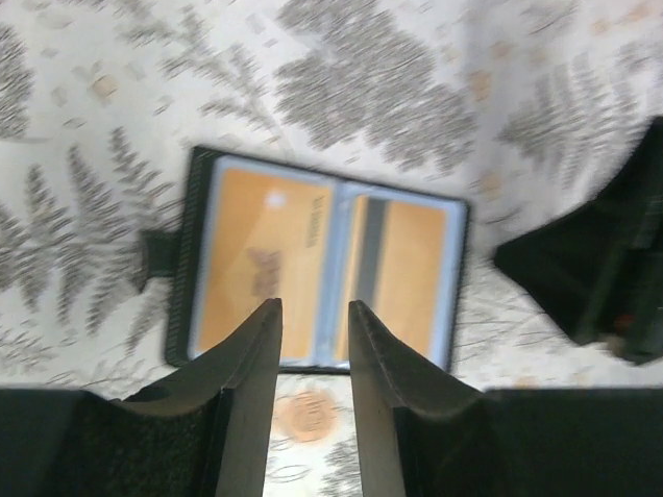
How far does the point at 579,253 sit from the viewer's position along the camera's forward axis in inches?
8.19

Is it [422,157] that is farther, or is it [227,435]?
[422,157]

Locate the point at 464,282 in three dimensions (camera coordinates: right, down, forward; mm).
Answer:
(77, 20, 260)

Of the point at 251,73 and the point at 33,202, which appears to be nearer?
the point at 33,202

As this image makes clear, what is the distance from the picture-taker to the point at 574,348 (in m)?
0.30

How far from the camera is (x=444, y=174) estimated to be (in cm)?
25.9

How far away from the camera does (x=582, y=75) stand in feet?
0.97

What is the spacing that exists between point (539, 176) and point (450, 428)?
0.28 metres

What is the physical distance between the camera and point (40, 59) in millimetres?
185

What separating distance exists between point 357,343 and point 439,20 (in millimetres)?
213

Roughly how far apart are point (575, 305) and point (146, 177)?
206 mm

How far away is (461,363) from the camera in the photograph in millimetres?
267

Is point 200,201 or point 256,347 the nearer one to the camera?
point 256,347

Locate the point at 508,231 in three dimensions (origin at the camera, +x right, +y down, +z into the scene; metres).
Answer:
(0.108, -0.010, 0.277)

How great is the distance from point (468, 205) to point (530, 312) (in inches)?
3.30

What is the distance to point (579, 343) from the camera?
0.655 ft

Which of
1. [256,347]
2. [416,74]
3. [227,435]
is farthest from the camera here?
[416,74]

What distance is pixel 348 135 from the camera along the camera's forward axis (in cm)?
23.7

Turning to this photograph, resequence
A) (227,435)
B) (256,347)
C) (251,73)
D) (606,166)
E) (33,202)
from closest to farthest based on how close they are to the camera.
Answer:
1. (227,435)
2. (256,347)
3. (33,202)
4. (251,73)
5. (606,166)

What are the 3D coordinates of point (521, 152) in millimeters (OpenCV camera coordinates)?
(118, -59, 279)

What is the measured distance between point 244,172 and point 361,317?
11.2 centimetres

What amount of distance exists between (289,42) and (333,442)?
0.21 meters

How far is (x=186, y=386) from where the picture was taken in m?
0.08
